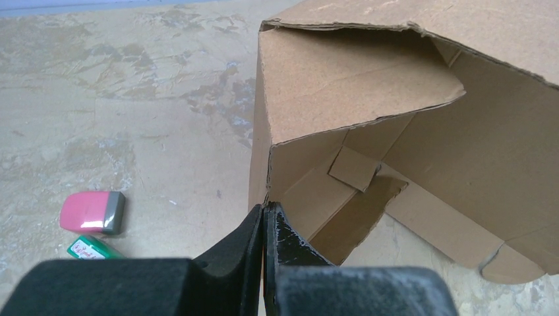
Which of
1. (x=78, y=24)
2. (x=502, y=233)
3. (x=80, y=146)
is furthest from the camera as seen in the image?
(x=78, y=24)

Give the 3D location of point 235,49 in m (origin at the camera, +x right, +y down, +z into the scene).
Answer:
(-0.077, -0.175, 0.445)

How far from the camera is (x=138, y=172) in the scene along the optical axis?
334 mm

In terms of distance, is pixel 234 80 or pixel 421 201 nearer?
pixel 421 201

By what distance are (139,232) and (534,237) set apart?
1.487 feet

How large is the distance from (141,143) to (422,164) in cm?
35.2

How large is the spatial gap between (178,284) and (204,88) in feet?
1.31

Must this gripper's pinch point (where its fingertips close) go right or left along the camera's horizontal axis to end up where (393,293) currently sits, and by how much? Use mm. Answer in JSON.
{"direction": "right", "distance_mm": 21}

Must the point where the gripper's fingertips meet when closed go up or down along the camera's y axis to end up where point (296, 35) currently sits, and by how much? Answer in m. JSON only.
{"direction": "up", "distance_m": 0.077}

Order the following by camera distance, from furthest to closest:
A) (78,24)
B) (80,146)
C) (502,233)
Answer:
1. (78,24)
2. (502,233)
3. (80,146)

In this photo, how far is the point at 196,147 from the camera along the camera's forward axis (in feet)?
1.19

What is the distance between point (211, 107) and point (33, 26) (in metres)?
0.27

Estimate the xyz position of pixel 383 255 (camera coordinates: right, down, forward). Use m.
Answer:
(0.127, 0.121, 0.359)

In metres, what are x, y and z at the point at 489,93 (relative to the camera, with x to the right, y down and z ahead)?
(0.181, -0.059, 0.247)

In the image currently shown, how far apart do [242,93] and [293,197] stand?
0.17 m

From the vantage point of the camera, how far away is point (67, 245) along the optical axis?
0.942 feet

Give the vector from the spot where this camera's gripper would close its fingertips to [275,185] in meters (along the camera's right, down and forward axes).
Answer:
(-0.002, 0.006, 0.201)

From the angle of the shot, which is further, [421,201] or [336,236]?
[421,201]

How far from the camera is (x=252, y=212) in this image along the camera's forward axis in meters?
0.13

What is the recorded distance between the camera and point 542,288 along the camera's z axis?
0.39 meters

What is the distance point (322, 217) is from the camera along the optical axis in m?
0.36

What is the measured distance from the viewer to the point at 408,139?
1.113ft

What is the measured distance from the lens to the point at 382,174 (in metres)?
0.39

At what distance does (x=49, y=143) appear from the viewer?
32.5cm

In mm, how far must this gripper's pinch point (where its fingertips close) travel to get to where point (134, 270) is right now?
116

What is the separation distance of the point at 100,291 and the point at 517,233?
441 mm
